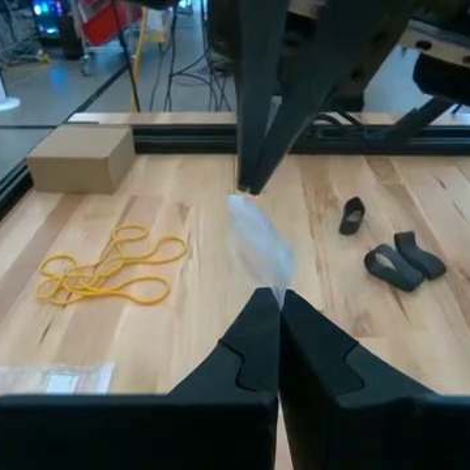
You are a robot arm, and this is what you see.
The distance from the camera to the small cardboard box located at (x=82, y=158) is 515 millimeters.
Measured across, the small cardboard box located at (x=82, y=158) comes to 133 millimeters.
